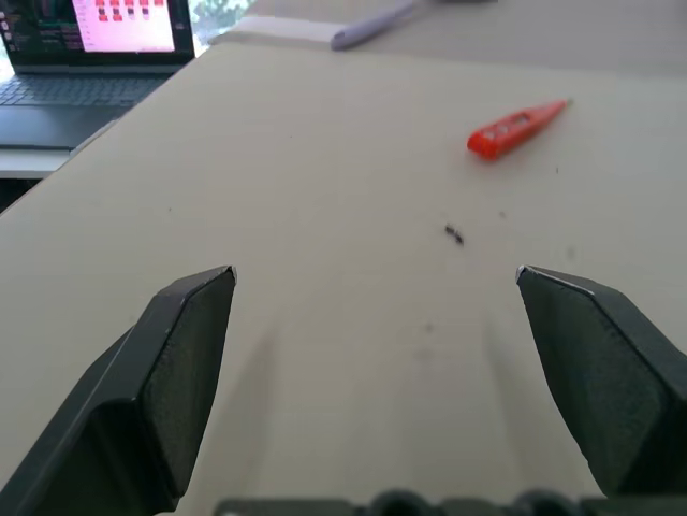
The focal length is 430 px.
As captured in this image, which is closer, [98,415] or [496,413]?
[98,415]

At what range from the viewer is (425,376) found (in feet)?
0.445

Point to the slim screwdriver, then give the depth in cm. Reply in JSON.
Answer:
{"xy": [516, 128], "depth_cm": 24.5}

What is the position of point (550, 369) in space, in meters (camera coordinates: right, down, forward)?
(0.044, 0.023, 0.089)

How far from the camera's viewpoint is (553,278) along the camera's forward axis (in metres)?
0.089

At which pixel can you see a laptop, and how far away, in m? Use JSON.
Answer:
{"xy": [97, 43], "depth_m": 0.725}

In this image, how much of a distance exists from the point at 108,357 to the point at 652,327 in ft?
0.282

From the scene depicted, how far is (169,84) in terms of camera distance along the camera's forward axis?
0.333 metres

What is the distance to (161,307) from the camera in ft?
0.240

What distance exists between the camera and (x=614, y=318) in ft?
0.231

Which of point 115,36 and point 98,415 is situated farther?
point 115,36

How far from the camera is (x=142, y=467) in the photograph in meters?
0.063

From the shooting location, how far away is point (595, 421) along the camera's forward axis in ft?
0.240

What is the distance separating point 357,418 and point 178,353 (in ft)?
0.237

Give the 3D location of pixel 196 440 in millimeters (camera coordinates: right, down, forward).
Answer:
(-26, 32, 76)

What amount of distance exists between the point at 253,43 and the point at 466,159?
269mm

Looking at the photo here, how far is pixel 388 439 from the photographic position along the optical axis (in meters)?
0.121

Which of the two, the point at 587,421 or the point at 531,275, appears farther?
the point at 531,275

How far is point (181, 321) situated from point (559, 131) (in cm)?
26.0
